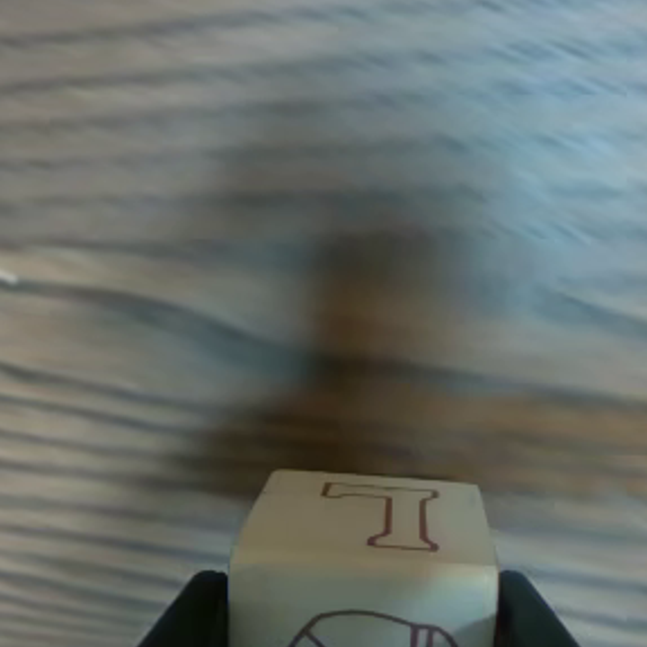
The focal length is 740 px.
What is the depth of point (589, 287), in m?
0.11
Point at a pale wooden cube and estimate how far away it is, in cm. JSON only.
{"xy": [366, 566], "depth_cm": 8.1}
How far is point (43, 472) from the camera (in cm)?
12.1
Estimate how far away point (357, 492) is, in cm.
10.1
